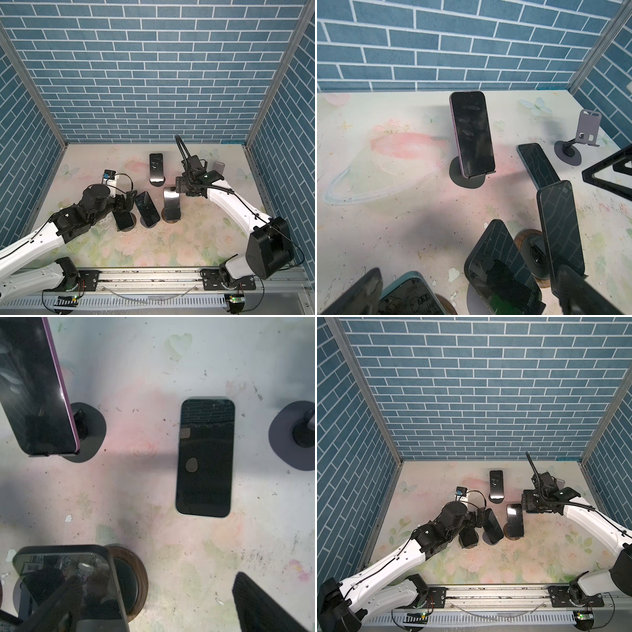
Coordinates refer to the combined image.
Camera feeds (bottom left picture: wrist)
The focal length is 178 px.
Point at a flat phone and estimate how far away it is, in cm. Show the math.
Position in the image: (205, 457)
Opposite edges: (202, 516), (209, 398)
Apparent size = √((209 - 202)² + (516 - 398)²) = 118 px
Physical size ≈ 14.7 cm
Depth = focal length × physical size / apparent size = 178 × 14.7 / 118 = 22.2 cm
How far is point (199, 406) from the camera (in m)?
0.24
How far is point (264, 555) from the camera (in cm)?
22.4
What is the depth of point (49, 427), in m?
0.20
